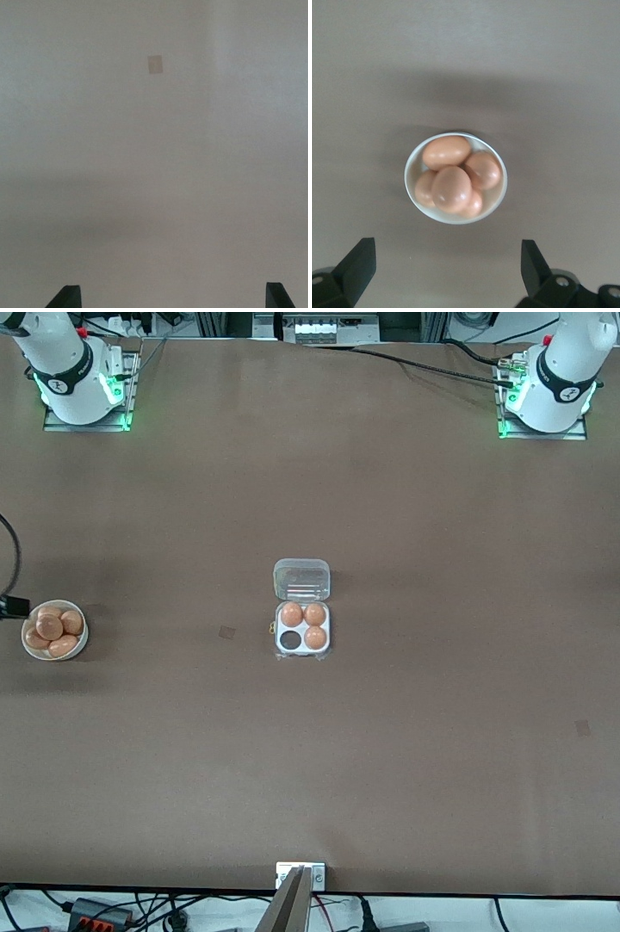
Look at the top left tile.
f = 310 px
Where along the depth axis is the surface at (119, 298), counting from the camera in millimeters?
About 594 millimetres.
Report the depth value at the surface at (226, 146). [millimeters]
About 547 millimetres.
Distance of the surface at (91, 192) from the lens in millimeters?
About 577 millimetres.
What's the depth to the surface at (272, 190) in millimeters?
About 546 millimetres.
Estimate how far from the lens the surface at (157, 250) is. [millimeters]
About 578 millimetres.
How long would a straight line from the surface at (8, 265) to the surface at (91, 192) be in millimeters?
About 212 millimetres.
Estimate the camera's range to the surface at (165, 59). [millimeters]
About 542 millimetres.
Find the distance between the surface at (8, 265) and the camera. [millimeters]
About 606 millimetres.
